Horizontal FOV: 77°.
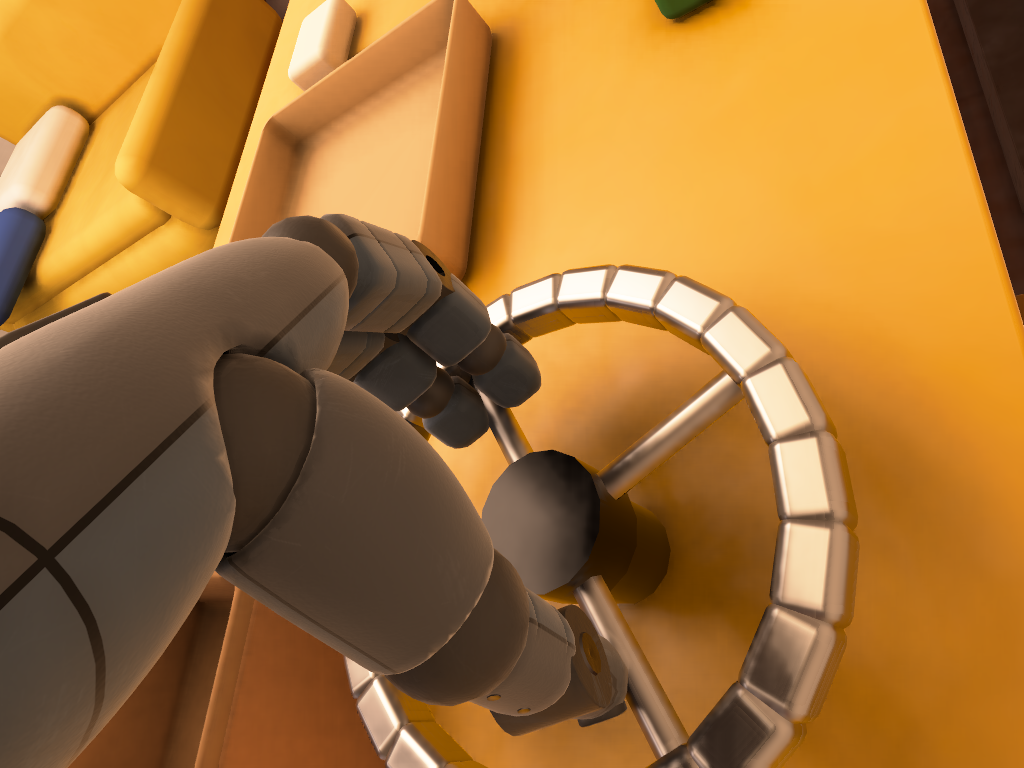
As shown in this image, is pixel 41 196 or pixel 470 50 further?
pixel 41 196

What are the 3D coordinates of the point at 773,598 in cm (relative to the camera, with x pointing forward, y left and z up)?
(11.1, -4.5, -3.7)

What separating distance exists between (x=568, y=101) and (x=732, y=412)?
164 mm

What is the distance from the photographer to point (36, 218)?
2319 millimetres

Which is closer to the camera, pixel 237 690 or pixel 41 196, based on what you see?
pixel 237 690

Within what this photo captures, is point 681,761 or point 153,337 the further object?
point 681,761

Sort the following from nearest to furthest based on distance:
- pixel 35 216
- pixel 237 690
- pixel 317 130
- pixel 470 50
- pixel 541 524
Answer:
pixel 541 524 < pixel 237 690 < pixel 470 50 < pixel 317 130 < pixel 35 216

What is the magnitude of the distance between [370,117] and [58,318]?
0.335m

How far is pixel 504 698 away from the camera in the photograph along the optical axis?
9.6 centimetres

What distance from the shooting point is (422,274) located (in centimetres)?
13.9

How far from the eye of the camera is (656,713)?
0.124 meters

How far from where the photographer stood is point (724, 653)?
15.6 centimetres

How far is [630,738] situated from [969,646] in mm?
79

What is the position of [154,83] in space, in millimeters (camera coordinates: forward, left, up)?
(1869, 1040, 874)

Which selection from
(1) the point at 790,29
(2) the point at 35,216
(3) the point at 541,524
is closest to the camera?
(3) the point at 541,524

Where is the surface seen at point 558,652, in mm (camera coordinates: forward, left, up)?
(101, -7, -42)

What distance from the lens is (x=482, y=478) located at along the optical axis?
0.223m

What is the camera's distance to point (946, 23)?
1124mm

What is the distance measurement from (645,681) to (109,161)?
2.643 metres

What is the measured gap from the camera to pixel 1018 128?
0.882 meters

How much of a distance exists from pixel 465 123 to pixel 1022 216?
1.014 meters

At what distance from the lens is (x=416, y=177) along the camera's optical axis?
0.318 meters

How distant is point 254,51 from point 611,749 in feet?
8.156
